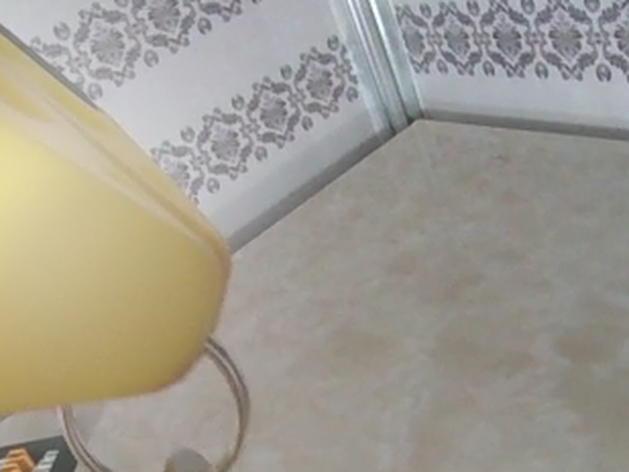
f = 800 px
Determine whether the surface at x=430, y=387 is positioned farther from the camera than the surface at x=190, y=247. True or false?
true
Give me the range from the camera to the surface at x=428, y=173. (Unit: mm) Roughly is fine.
720
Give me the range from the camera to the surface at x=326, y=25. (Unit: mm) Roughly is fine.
814
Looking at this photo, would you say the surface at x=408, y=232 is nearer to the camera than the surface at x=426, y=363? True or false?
false
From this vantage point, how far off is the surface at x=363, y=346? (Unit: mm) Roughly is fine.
542
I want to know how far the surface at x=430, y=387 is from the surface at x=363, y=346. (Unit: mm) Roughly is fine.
72
